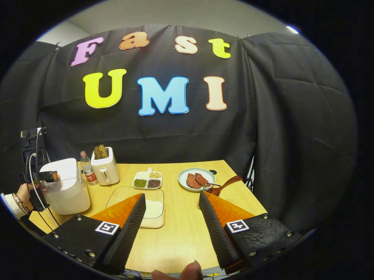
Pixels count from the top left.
* **viewer distance to point [199, 107] (inches):** 33.1
* **the small bottle located at [87, 172] camera depth (inches):** 18.1
* **the toaster located at [105, 169] depth (inches):** 19.2
* **the wooden spoon located at [229, 182] distance to camera (inches):** 18.5
* **camera range to point [102, 131] (inches):** 27.6
* **point [215, 72] minus point [98, 220] depth (inches):** 29.1
* **point [84, 196] distance to camera (inches):** 12.7
